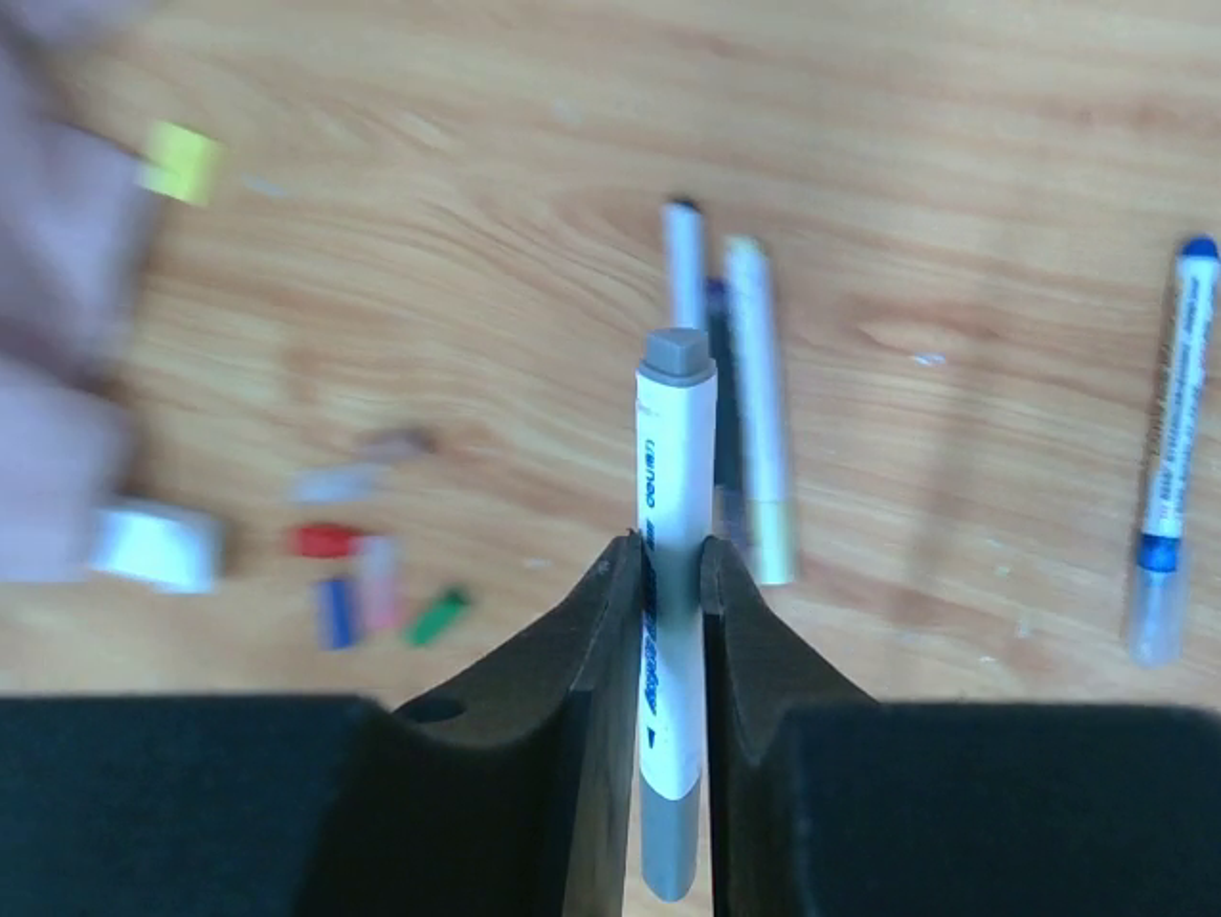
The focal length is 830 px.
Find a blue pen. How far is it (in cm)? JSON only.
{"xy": [1158, 579], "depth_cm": 26.1}
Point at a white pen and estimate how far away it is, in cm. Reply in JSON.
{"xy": [758, 355], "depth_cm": 29.1}
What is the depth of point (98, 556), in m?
0.368
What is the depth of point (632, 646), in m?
0.118
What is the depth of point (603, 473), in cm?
32.0
